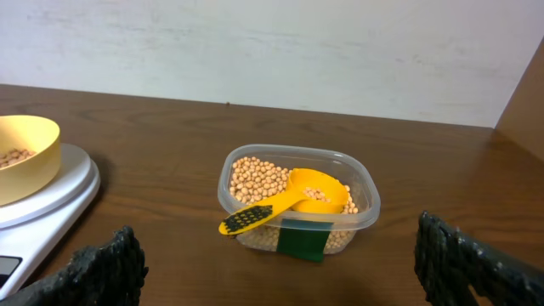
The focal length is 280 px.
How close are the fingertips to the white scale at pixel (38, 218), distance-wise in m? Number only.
0.285
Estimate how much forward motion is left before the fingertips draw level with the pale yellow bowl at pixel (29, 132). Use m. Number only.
0.219
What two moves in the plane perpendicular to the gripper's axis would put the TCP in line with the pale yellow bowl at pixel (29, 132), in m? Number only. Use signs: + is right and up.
-0.276, -0.038
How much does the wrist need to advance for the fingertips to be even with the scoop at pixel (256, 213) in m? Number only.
0.111
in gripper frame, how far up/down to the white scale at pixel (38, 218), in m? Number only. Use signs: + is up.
-0.099
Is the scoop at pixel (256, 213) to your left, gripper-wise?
Yes.
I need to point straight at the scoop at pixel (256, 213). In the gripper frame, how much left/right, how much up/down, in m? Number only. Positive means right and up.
-0.011, -0.068
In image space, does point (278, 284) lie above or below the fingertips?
Below.
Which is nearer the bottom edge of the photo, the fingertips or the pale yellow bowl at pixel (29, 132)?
The fingertips.
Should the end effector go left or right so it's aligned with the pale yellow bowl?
left
